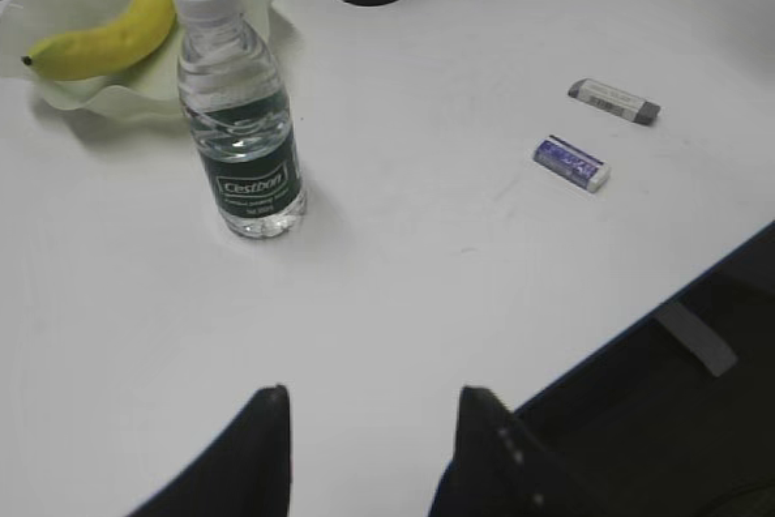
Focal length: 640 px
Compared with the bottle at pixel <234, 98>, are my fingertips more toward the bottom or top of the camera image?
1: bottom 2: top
1: bottom
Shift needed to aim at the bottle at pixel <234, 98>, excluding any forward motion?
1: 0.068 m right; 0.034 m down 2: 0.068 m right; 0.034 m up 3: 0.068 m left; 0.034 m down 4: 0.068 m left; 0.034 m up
4: 0.068 m left; 0.034 m up
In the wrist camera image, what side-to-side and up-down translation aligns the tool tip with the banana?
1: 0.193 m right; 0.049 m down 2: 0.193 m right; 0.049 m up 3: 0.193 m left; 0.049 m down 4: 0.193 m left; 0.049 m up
4: 0.193 m left; 0.049 m up
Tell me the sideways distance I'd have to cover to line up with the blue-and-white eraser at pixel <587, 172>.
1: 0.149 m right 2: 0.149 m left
1: 0.149 m right
